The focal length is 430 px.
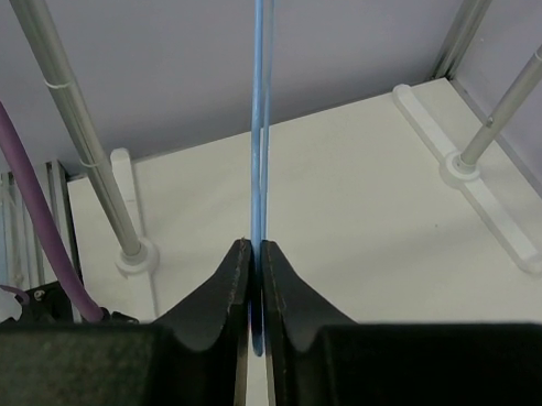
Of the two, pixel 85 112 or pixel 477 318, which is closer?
pixel 85 112

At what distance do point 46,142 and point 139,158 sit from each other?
0.461 feet

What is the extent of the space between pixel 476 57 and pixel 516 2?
12.0cm

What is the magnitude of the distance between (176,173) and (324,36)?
12.42 inches

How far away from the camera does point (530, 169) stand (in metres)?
0.718

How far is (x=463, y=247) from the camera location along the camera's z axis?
64.3 centimetres

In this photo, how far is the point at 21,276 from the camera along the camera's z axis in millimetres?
590

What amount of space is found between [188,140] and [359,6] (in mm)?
355

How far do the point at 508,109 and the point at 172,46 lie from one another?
17.74 inches

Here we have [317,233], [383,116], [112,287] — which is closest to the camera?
[112,287]

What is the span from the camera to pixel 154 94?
0.643 metres

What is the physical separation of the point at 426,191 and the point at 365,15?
29.1cm

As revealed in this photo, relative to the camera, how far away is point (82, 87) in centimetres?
58.3

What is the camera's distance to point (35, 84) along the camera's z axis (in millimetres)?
552

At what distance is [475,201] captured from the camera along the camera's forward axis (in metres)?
0.670

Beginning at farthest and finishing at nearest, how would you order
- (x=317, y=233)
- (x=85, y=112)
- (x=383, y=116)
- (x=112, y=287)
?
(x=383, y=116), (x=317, y=233), (x=112, y=287), (x=85, y=112)

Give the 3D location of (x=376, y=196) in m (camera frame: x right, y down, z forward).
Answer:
(0.164, -0.011, 0.679)

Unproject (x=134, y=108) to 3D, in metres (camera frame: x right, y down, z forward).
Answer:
(-0.209, -0.146, 0.652)

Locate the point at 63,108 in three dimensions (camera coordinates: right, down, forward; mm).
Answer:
(-161, -73, 325)

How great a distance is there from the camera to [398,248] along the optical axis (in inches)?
25.13

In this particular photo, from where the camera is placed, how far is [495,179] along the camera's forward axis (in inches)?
27.73

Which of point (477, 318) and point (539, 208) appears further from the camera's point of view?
point (539, 208)
